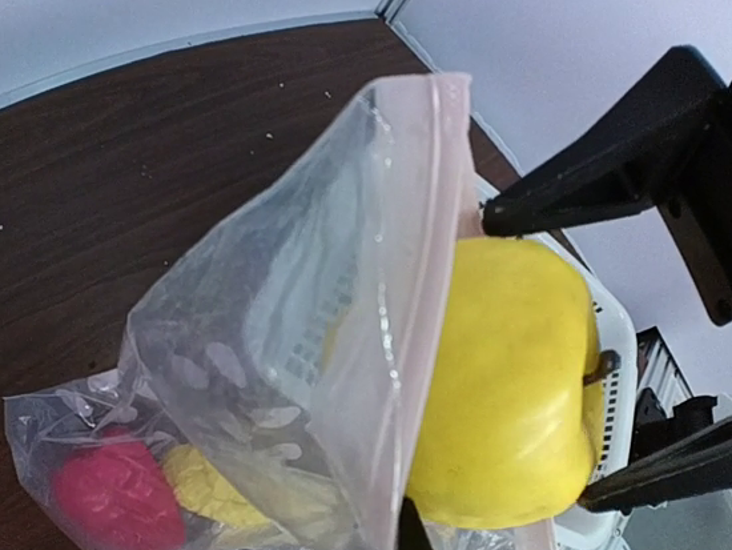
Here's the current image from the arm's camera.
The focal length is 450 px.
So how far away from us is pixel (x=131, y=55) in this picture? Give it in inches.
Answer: Roughly 16.4 inches.
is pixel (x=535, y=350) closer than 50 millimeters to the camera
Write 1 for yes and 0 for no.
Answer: 0
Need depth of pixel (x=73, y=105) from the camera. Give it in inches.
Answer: Roughly 14.3 inches.
